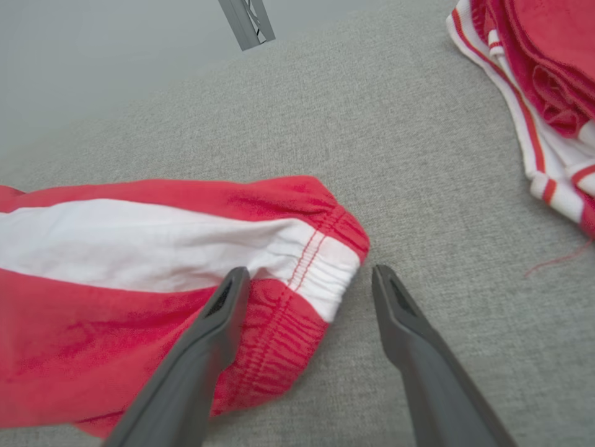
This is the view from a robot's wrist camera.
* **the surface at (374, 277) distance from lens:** 10 cm
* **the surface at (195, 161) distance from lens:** 20 cm
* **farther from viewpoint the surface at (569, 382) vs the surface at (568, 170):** the surface at (568, 170)
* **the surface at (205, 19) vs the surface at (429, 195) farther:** the surface at (205, 19)
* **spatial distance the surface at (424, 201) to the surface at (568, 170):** 5 cm
